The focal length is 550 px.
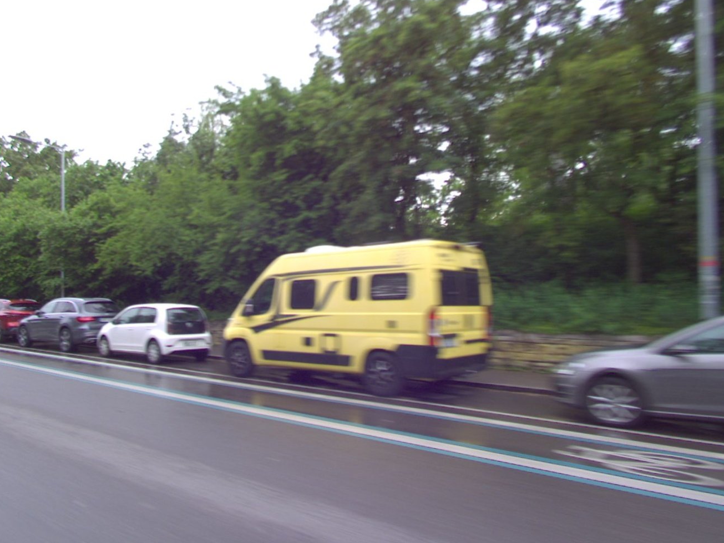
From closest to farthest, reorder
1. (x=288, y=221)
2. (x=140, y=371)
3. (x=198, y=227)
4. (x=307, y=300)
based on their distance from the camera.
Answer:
(x=307, y=300), (x=140, y=371), (x=288, y=221), (x=198, y=227)

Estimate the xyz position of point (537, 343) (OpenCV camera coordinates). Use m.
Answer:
(3.53, 1.44, 11.83)

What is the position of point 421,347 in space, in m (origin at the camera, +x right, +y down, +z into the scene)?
(0.88, 1.13, 8.58)

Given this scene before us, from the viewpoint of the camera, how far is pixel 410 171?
1302 centimetres

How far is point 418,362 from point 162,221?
465 inches

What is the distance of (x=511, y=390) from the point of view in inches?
387

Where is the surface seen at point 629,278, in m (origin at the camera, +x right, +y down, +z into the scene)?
(5.90, 0.18, 13.27)

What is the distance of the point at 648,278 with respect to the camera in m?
13.1

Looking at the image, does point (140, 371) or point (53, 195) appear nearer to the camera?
point (140, 371)

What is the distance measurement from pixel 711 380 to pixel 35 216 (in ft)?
85.8

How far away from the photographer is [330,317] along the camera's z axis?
9588mm

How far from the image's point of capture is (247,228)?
1510cm

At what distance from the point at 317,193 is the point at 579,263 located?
712cm

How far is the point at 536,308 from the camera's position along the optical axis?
12476 mm

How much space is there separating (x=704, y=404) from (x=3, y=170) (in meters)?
42.9

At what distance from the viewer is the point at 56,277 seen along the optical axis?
24639 millimetres

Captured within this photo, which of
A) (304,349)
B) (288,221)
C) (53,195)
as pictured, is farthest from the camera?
(53,195)

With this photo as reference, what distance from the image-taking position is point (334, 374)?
9581mm

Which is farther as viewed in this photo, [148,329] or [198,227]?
[198,227]

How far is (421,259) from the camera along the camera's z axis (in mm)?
8719

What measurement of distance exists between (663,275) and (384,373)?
6669mm

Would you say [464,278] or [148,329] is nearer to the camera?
[464,278]

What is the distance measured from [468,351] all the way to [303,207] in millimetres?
7967
